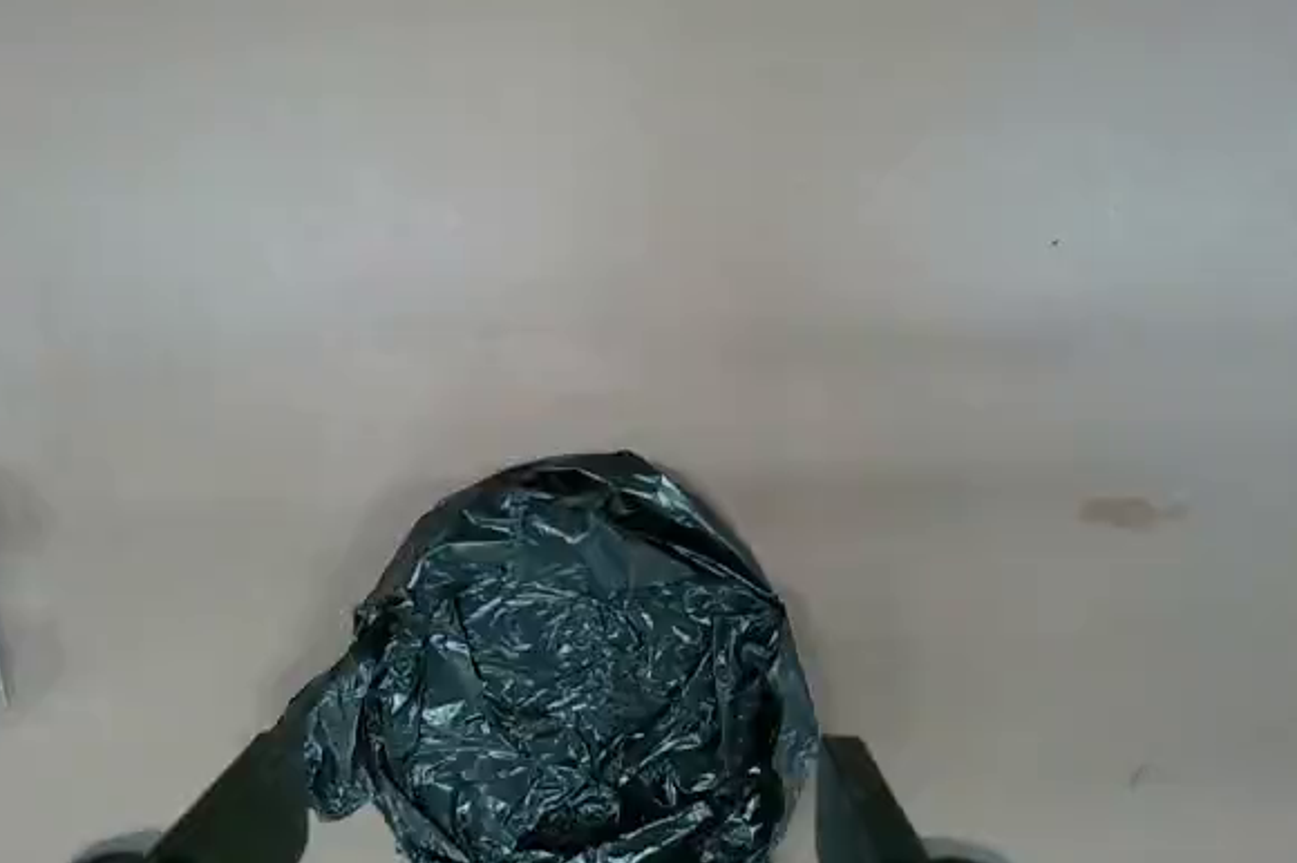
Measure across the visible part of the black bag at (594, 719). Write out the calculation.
Physical span ≈ 32.0 cm
Endpoints: (383, 575), (775, 843)
Apparent span = √((775 - 383)² + (843 - 575)²) = 475 px
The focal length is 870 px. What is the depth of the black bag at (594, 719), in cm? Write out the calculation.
Distance from the camera = focal length × physical span / apparent span = 870 × 32.0 / 475 = 58.6 cm
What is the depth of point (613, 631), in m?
0.604
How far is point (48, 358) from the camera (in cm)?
57.9
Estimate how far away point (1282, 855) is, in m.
0.648
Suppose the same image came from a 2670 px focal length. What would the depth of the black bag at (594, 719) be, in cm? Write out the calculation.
Distance from the camera = focal length × physical span / apparent span = 2670 × 32.0 / 475 = 179.9 cm
